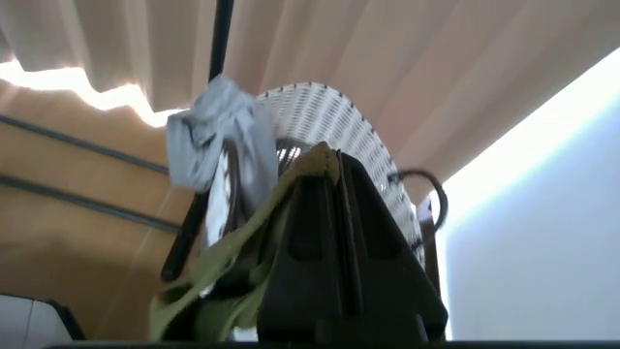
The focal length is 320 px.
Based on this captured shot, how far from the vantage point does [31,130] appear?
2.464 feet

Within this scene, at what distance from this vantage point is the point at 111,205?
74.0cm

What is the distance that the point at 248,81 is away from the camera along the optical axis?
89.3 centimetres

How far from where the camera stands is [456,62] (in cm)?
80.1

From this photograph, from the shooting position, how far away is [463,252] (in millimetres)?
898

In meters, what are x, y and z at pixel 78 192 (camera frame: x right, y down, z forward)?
(-0.532, 0.038, 0.726)

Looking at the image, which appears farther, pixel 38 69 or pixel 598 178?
pixel 38 69

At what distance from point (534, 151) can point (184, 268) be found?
0.903 meters

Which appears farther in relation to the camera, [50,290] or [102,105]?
[102,105]

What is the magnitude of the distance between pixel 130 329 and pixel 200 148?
17.87 inches

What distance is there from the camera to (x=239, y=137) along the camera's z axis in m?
0.417

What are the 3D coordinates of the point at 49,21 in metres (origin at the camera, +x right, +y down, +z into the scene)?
(-0.636, -0.380, 0.767)

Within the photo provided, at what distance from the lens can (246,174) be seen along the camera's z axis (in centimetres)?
42.6

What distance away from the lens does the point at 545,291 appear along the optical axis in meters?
0.651

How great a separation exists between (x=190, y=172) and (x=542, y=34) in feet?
2.506

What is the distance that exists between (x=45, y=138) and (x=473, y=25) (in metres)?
1.045

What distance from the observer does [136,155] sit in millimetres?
808

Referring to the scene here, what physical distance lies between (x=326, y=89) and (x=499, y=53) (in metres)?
0.441

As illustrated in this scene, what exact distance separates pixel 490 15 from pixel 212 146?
26.42 inches

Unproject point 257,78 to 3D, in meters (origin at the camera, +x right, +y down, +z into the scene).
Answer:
(-0.142, -0.274, 0.886)
